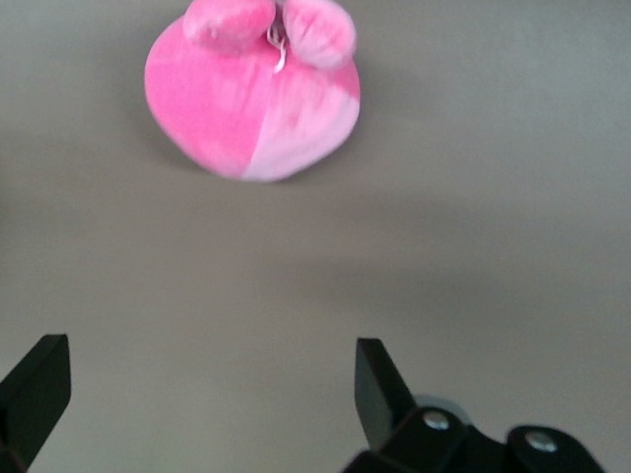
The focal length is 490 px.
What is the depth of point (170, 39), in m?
0.380
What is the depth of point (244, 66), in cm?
36.1
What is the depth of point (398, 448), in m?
0.096
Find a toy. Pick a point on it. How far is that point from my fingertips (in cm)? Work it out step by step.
Where the fingertips would meet: pixel (217, 350), depth: about 16.4 cm
Toy: pixel (251, 79), depth: about 36.4 cm
Forward = object depth - fingertip depth = 36.4 - 16.4 = 20.0 cm
Right of the fingertips: about 1.2 cm
Down from the fingertips: about -12.9 cm
Distance = sqrt(forward^2 + right^2 + down^2) = sqrt(20.0^2 + 1.2^2 + (-12.9)^2) = 23.8 cm
